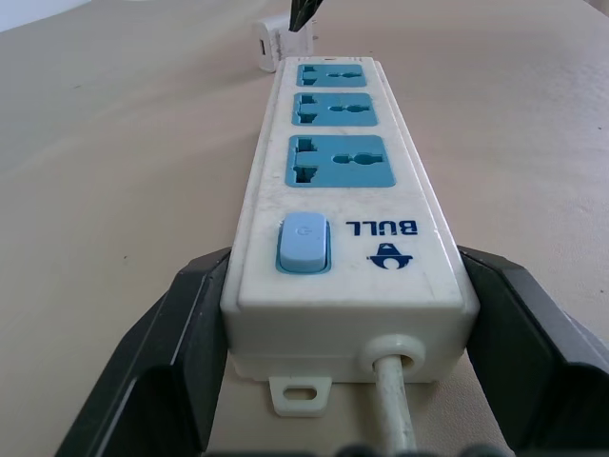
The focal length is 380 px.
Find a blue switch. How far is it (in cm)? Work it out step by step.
Position in the image: (303, 238)
Endpoints: (280, 243), (328, 243)
Size in the image = 328 − 280 = 48 px
True size ≈ 1.1 cm
Distance from the camera = focal length × true size ÷ size in the image = 380 × 1.1 ÷ 48 = 8.7 cm
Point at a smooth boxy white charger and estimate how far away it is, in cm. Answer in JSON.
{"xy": [347, 288], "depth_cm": 7.9}
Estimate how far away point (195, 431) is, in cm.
6.6
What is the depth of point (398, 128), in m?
0.13
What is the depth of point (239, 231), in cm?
9.4
